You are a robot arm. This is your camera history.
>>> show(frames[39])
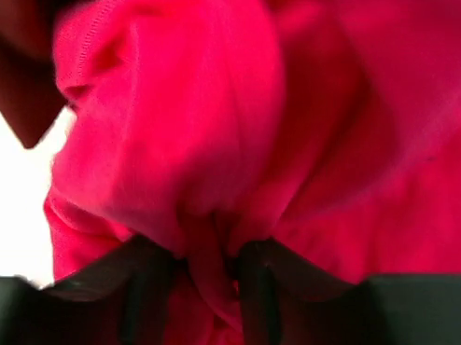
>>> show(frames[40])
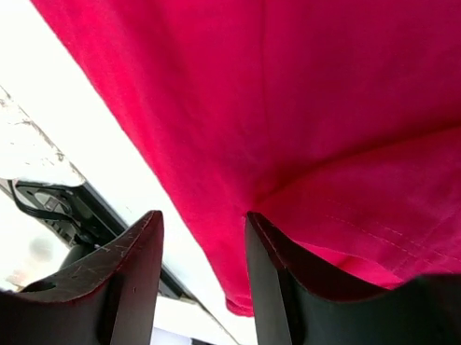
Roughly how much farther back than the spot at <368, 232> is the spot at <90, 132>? About 4.2 cm.
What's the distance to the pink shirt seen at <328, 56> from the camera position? About 10.9 cm.
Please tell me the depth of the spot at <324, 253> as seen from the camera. About 17.4 cm.
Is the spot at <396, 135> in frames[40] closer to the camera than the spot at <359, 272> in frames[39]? Yes.
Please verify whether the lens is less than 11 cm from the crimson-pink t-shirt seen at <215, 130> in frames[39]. Yes.
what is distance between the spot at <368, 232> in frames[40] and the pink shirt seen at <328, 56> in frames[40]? About 7.4 cm.
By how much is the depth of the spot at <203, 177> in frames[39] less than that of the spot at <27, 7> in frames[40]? 4.2 cm.
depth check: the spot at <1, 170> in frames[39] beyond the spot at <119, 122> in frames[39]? Yes.
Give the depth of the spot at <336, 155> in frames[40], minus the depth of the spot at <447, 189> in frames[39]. -2.8 cm.
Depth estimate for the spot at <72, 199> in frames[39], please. About 9.4 cm.
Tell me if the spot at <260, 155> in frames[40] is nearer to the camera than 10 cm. No.
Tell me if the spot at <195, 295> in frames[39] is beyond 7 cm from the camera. Yes.
